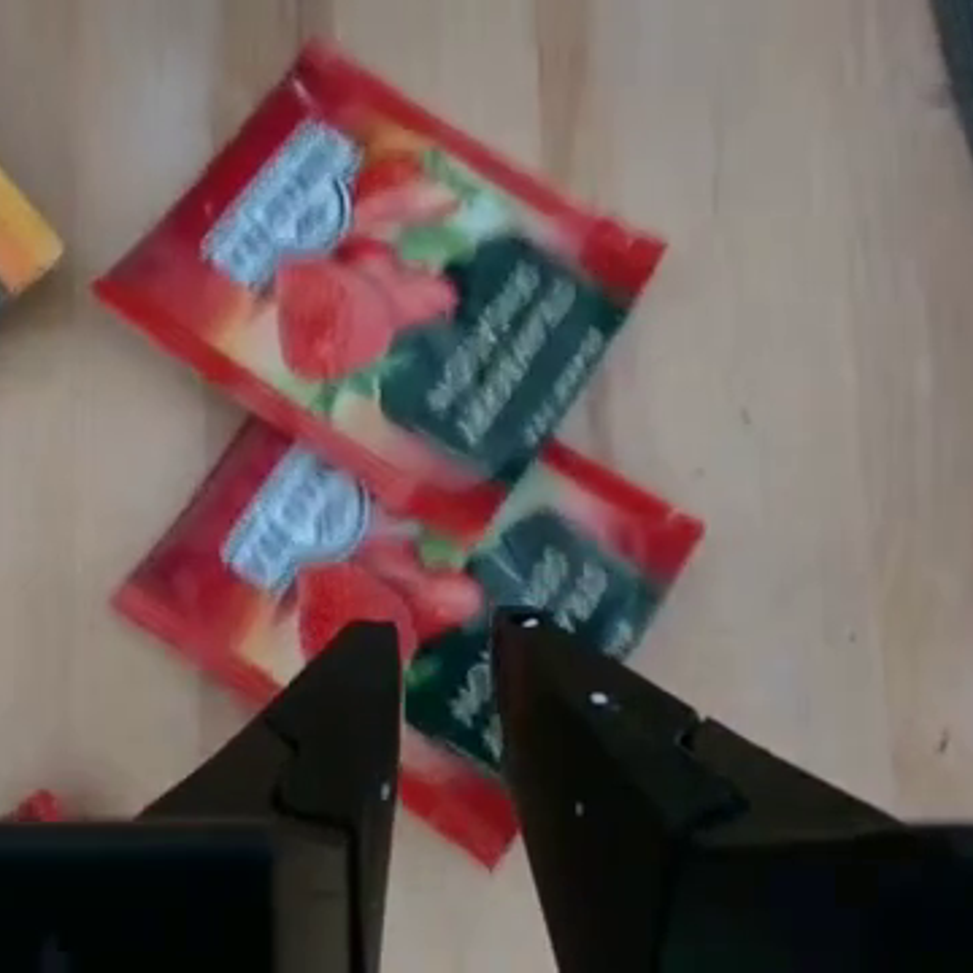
The breadth of the red bag at column 379, row 285 is about 7.3 centimeters.
From where the picture was taken, the red bag at column 379, row 285 is about 14.6 centimeters away.
